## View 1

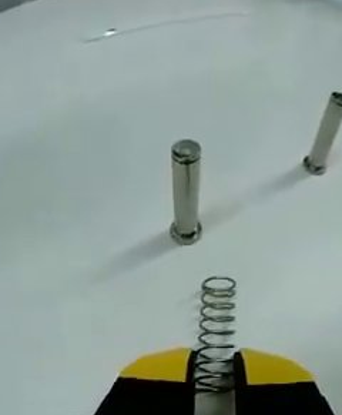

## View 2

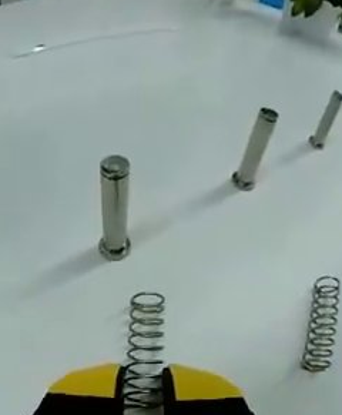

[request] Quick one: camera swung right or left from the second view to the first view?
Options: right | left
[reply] left
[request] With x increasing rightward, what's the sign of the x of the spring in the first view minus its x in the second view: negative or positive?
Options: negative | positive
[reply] positive
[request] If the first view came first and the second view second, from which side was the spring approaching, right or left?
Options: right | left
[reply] right
